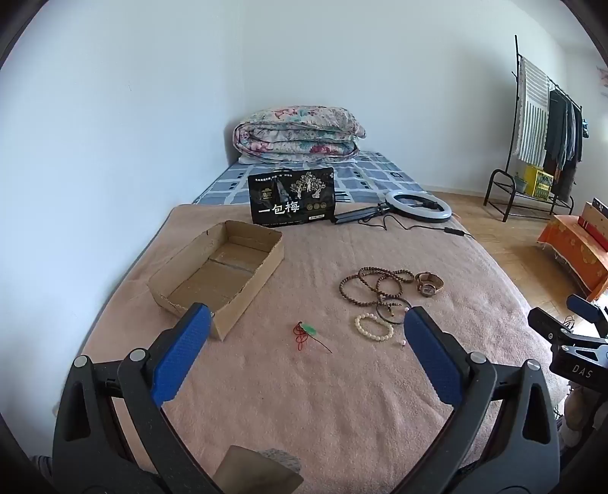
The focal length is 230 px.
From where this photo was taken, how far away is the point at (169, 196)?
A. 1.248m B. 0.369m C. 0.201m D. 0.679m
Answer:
D. 0.679m
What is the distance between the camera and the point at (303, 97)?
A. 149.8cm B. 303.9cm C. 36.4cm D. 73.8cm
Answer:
A. 149.8cm
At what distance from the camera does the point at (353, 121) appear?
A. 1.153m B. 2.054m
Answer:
A. 1.153m
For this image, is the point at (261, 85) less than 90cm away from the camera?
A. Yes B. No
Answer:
B. No
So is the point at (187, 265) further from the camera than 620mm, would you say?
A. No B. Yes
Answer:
A. No
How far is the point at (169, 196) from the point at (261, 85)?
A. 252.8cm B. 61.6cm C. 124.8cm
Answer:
C. 124.8cm
